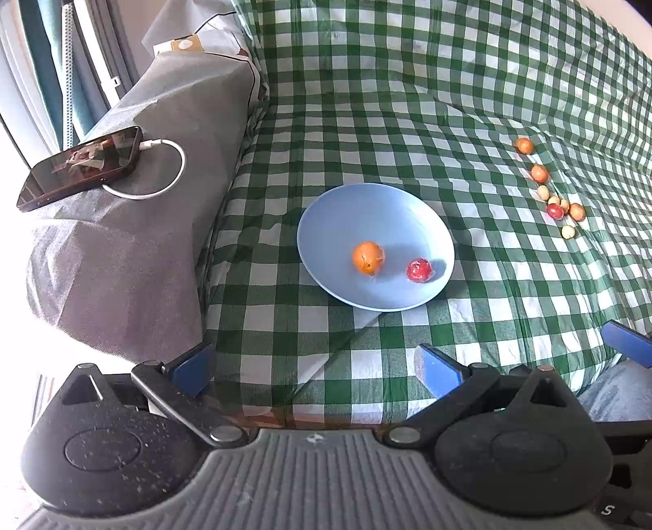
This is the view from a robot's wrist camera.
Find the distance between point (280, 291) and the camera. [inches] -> 14
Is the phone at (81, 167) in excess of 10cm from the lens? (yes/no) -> Yes.
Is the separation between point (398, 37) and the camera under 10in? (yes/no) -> No.
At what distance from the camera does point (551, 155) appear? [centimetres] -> 49
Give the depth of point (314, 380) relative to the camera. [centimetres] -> 30
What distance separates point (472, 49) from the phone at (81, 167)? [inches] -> 30
